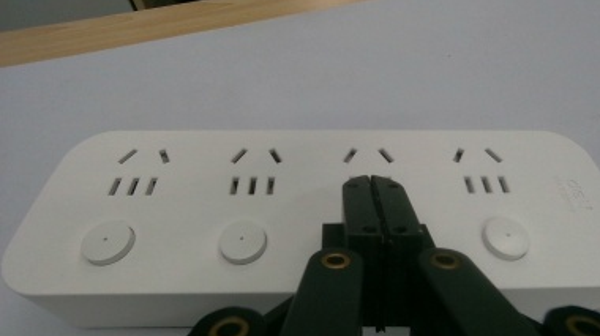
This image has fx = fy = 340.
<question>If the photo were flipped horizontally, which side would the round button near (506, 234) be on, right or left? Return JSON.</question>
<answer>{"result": "left"}</answer>
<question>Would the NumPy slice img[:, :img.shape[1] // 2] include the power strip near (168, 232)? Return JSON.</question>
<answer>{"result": "yes"}</answer>
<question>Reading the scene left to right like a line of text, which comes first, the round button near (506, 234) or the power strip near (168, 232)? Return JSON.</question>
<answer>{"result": "the power strip"}</answer>
